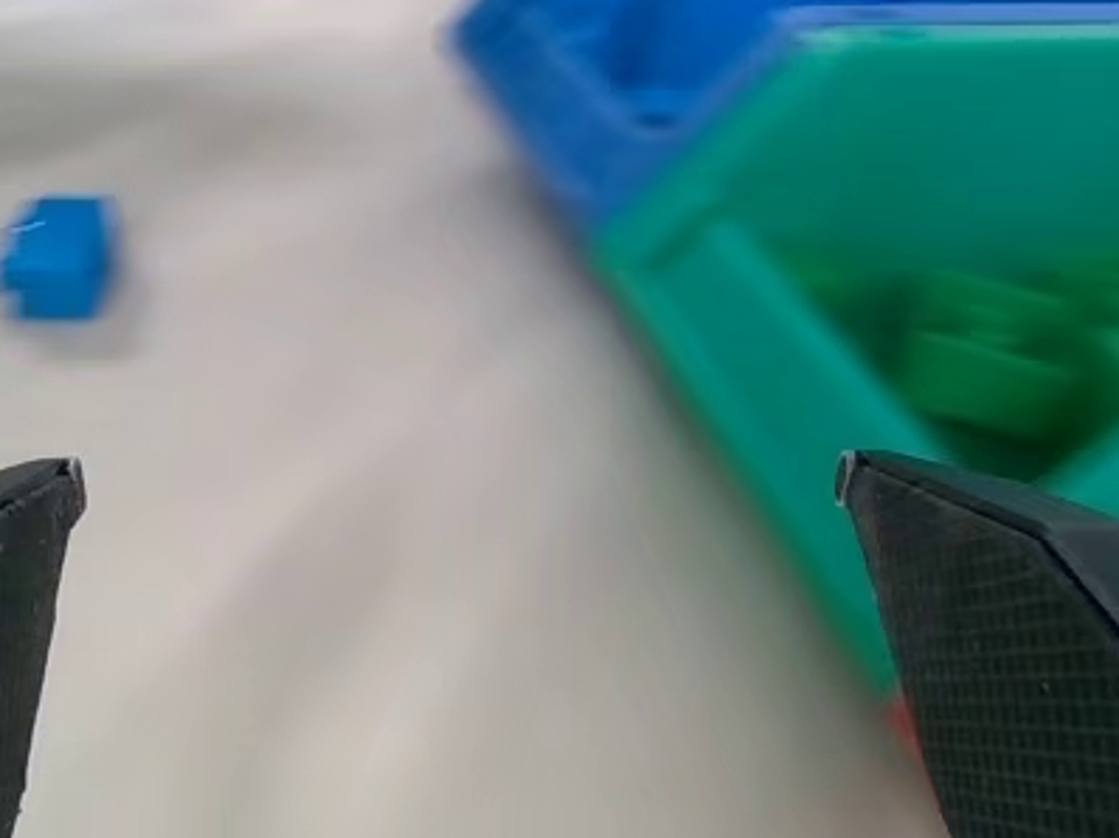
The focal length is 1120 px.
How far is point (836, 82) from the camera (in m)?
0.226
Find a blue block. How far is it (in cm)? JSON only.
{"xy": [57, 254], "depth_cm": 25.6}
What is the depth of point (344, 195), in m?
0.321
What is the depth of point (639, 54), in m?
0.344
